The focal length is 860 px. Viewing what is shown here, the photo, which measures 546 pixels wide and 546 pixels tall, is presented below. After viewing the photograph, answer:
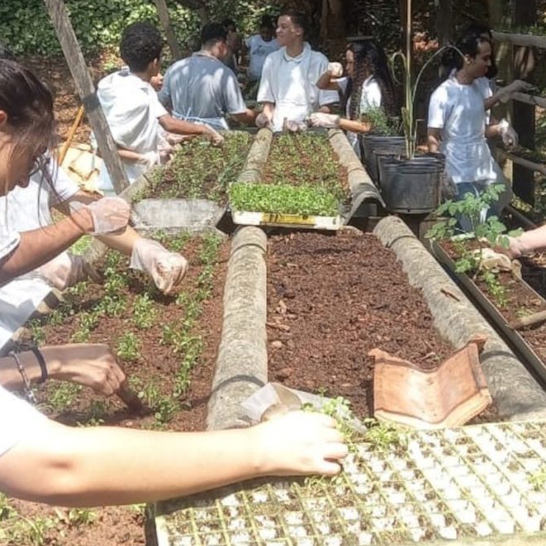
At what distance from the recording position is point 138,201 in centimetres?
586

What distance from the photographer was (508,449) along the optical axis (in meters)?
2.16

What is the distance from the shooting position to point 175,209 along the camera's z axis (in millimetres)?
5909

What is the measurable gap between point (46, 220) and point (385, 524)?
223cm

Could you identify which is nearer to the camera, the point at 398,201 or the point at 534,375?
the point at 534,375

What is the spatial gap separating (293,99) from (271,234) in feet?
9.40

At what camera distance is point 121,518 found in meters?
2.31

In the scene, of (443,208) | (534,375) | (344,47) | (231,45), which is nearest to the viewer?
(534,375)

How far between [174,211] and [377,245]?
1.42 meters

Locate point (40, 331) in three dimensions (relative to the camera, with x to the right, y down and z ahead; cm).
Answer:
(-106, 26, 393)

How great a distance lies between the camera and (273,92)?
27.8 feet

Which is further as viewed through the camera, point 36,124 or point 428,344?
point 428,344

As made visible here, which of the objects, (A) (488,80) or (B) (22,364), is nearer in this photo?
(B) (22,364)

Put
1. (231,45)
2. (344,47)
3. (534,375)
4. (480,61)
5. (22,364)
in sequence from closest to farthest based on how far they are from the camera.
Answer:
(22,364) → (534,375) → (480,61) → (231,45) → (344,47)

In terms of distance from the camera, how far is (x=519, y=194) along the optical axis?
26.9 ft

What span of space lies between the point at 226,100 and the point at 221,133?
1.72 ft

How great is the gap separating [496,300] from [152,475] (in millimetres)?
3306

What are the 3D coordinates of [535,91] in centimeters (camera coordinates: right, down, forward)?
(208, -144, 672)

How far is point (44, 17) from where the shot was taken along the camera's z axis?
673 inches

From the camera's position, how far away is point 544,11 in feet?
49.2

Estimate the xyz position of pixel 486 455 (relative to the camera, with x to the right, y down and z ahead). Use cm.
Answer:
(53, 45, 215)

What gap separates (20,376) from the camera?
2.30 m

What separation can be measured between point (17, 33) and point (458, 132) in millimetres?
13033
